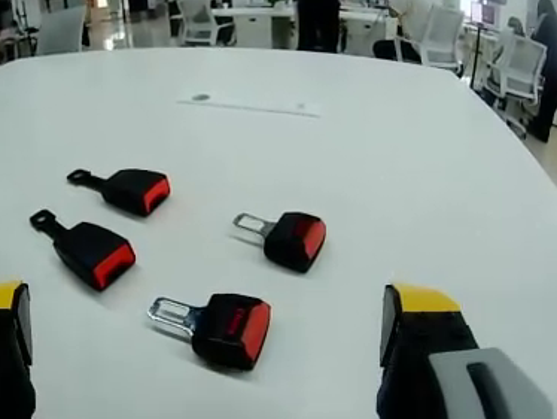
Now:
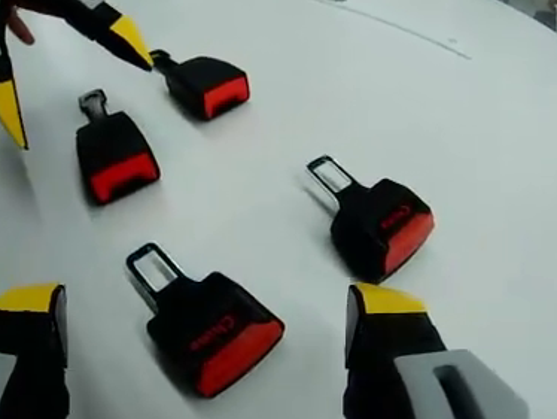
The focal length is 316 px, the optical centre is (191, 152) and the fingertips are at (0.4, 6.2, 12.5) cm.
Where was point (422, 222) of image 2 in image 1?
[318, 226]
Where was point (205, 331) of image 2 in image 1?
[231, 321]
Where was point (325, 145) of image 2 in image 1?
[236, 208]
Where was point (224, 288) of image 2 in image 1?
[226, 298]
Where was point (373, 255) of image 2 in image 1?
[298, 251]
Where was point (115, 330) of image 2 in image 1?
[162, 361]
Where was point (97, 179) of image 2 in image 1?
[96, 271]
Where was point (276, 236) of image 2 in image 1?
[232, 268]
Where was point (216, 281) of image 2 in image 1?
[218, 298]
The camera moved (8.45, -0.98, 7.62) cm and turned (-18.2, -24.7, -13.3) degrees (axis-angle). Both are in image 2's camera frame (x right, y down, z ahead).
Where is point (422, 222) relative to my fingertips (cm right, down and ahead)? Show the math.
Same point in image 1: (318, 226)
Lens distortion: too large to triangulate
Estimated depth: about 13.2 cm
Right of the camera: about 12.2 cm
Down from the camera: about 3.7 cm
From the fingertips = (right, down, depth) - fingertips = (12.2, 3.7, 13.2) - (0.4, 6.2, 12.5) = (11.8, -2.5, 0.7) cm
Would closing now pinch that exact spot? no
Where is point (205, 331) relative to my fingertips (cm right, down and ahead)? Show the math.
Same point in image 1: (231, 321)
Lens distortion: significant, but it mostly cancels in the depth
Without the rotation = (231, 321) rotated by (18.2, 24.7, 13.3) degrees = (340, 240)
Shift in x = 340 - 205 = 135 px
Pixels from centre = 340 - 191 = 149 px
Depth = (focal length * move right - pixels from centre * move ahead) / shift = (316 * 8.45 - 149 * 7.62) / 135 = (2670.2 - 1135.38) / 135 = 1534.82 / 135 = 11.4 cm
Right of the camera: about 0.6 cm
Down from the camera: about 7.3 cm
From the fingertips = (right, down, depth) - fingertips = (0.6, 7.3, 11.4) - (0.4, 6.2, 12.5) = (0.2, 1.1, -1.1) cm
Would closing now pinch that exact spot? maybe
